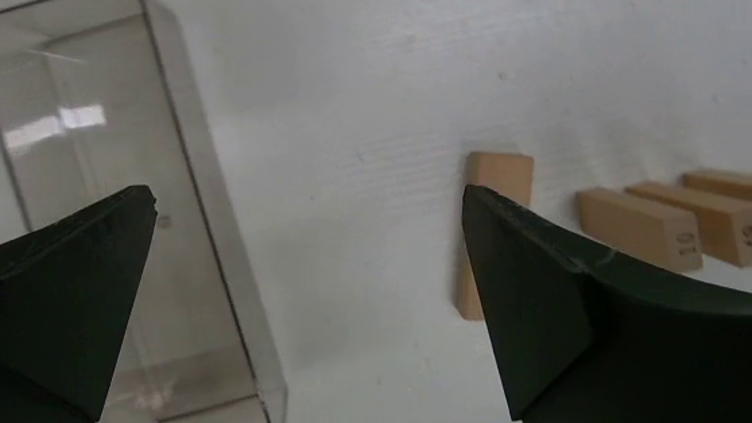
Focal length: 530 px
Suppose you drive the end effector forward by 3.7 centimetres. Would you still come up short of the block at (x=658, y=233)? no
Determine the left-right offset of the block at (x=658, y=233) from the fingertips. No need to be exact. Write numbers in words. right fifteen centimetres
